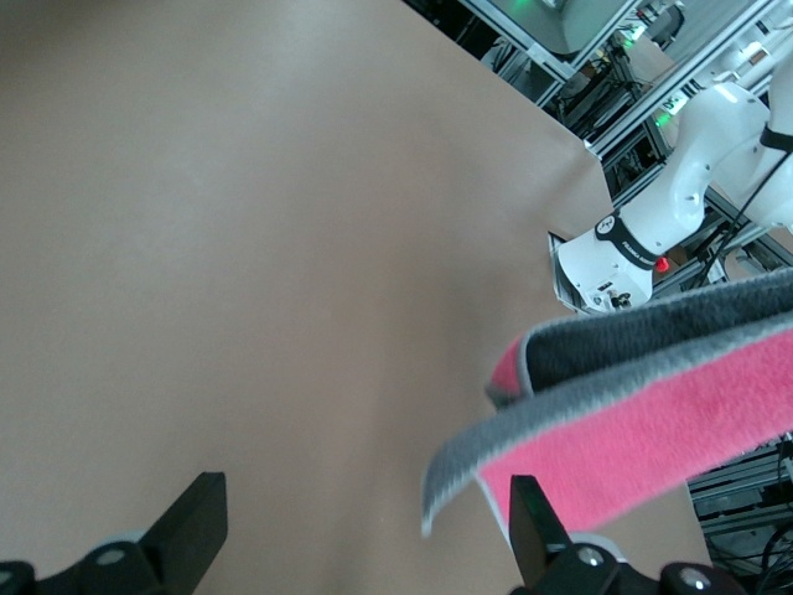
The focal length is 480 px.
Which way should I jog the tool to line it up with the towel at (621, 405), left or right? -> right
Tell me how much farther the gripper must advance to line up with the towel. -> 2.2 inches
